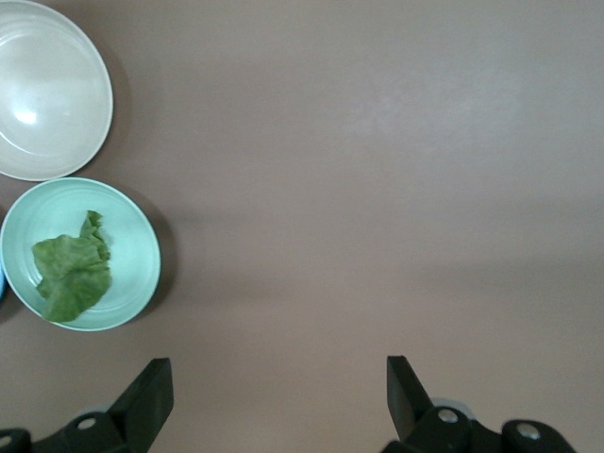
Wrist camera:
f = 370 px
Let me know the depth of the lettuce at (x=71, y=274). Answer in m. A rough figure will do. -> Around 0.45 metres
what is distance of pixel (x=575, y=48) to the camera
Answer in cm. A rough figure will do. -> Around 43 centimetres
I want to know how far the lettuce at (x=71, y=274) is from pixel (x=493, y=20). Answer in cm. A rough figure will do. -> Around 59 centimetres
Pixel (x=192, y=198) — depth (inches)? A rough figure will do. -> Around 18 inches
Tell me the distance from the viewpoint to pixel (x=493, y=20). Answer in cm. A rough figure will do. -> Around 42 centimetres
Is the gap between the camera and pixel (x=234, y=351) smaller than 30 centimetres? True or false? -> False
